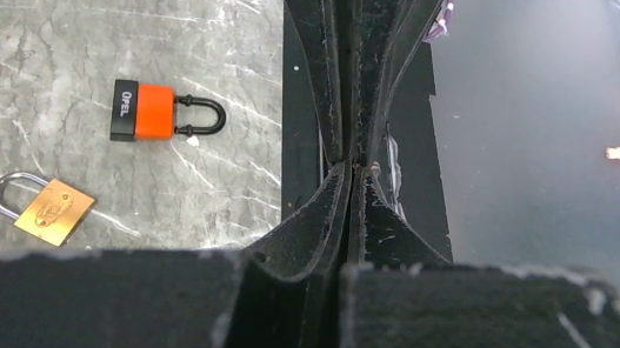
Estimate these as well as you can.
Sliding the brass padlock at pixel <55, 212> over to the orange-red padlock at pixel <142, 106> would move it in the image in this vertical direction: up.
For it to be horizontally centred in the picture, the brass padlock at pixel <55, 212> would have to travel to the right.
